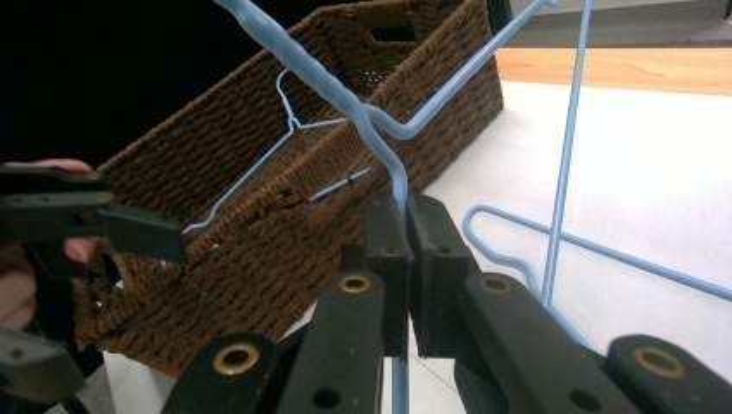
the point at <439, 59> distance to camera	11.8 inches
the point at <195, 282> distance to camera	9.3 inches
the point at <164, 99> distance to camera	26.2 inches
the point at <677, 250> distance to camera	8.8 inches
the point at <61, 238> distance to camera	7.0 inches
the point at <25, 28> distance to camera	20.6 inches
